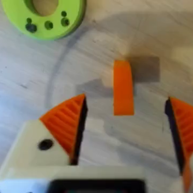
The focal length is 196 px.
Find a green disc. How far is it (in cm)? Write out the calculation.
Location: (43, 19)
Endpoints: (9, 19), (82, 19)
Size in pixels = 82 − 9 = 73 px
Real size ≈ 8.1 cm
Depth = focal length × real size ÷ size in pixels = 196 × 8.1 ÷ 73 = 21.7 cm
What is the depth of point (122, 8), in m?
0.24
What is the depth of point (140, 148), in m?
0.30
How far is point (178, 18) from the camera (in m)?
0.25
